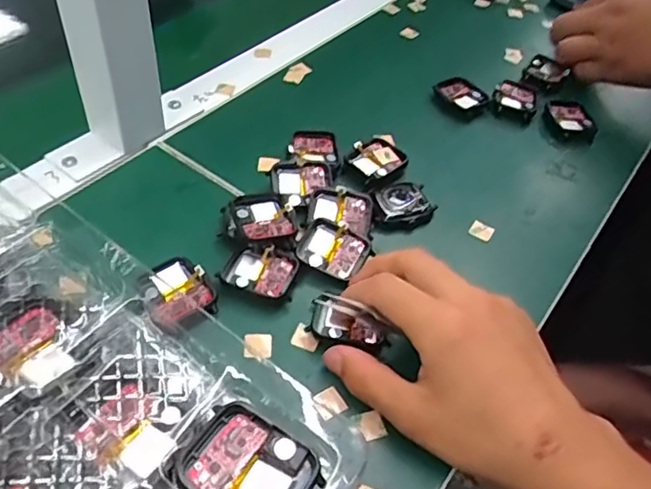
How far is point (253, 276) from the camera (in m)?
0.358
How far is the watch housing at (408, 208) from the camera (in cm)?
41.8
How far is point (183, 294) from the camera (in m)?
0.341
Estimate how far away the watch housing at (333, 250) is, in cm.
37.6
